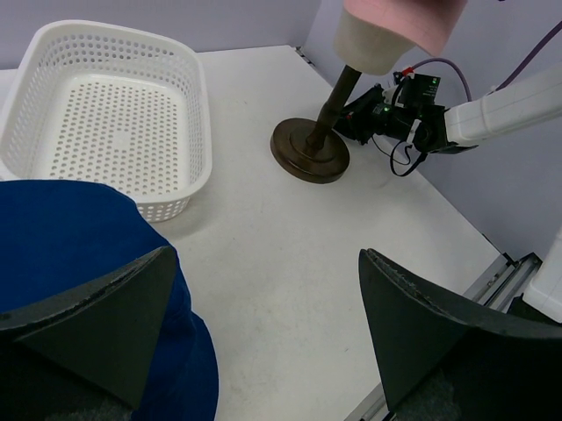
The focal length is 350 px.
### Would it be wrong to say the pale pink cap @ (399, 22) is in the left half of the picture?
yes

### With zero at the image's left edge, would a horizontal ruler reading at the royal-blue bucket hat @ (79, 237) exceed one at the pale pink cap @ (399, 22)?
no

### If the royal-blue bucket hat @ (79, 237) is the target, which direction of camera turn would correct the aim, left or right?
left

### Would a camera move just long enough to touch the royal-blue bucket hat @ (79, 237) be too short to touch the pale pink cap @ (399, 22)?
yes

